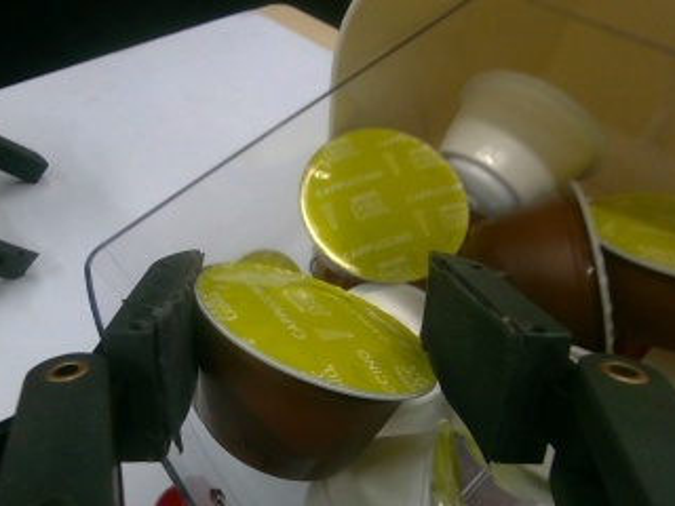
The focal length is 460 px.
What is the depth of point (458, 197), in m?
0.139
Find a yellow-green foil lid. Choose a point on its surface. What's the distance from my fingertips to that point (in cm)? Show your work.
Where the fingertips would meet: pixel (307, 279), depth ≈ 11.2 cm
Yellow-green foil lid: pixel (382, 192), depth ≈ 13.8 cm
Ahead = object depth - fingertip depth = 13.8 - 11.2 = 2.6 cm
Right of the fingertips ≈ 2.5 cm
Down from the fingertips ≈ -2.5 cm
Total distance = √(ahead² + right² + down²) = √(2.6² + 2.5² + (-2.5)²) = 4.4 cm
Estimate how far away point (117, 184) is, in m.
0.345
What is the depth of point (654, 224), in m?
0.122
